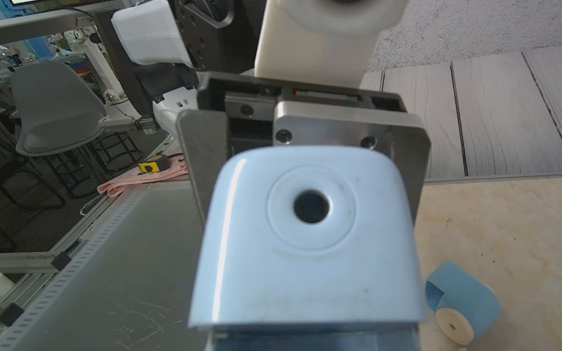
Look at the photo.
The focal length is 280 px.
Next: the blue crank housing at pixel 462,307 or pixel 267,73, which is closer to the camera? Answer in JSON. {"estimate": "pixel 267,73"}
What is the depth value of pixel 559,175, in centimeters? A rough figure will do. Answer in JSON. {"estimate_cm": 50}
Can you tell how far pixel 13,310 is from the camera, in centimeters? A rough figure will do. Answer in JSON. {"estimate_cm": 51}
